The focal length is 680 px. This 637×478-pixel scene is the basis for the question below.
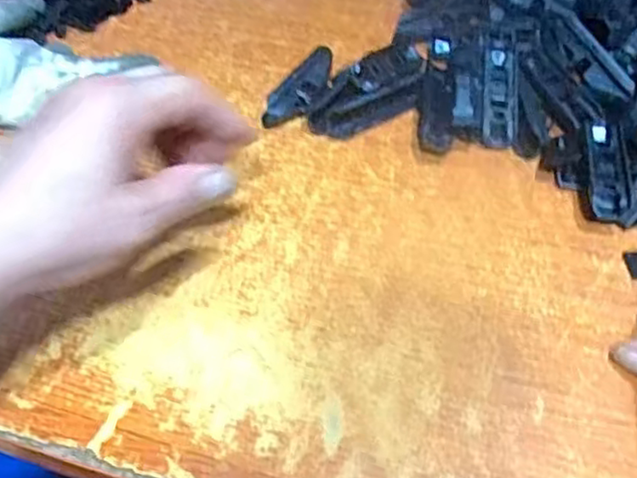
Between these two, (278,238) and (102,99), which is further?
(278,238)

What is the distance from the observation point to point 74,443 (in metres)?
0.311

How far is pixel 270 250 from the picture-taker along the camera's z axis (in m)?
0.378

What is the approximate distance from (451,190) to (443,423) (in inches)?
5.75

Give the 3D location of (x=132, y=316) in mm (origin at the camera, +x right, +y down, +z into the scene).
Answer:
(-96, 40, 353)

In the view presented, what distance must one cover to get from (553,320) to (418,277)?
0.071 meters

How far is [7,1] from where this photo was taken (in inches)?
19.25

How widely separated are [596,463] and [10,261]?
253mm

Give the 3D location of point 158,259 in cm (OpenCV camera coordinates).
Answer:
(-8.7, 1.1, 37.6)

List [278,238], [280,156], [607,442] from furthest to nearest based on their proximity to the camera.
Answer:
[280,156] > [278,238] > [607,442]

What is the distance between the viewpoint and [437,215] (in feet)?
1.278

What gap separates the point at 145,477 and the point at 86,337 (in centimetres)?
8.2

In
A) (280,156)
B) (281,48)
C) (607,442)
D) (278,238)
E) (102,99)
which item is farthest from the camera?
(281,48)

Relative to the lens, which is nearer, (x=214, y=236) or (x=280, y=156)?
(x=214, y=236)

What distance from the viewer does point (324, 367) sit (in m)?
0.332

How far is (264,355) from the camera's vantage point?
1.104ft

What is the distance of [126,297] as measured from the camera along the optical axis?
0.361 metres

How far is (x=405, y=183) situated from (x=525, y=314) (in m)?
0.108

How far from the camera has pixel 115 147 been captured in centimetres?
27.2

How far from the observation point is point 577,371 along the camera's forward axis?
32.5cm

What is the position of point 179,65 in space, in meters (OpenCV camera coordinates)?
(-0.099, -0.124, 0.488)

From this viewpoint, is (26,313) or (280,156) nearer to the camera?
(26,313)

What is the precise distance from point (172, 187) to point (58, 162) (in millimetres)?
50
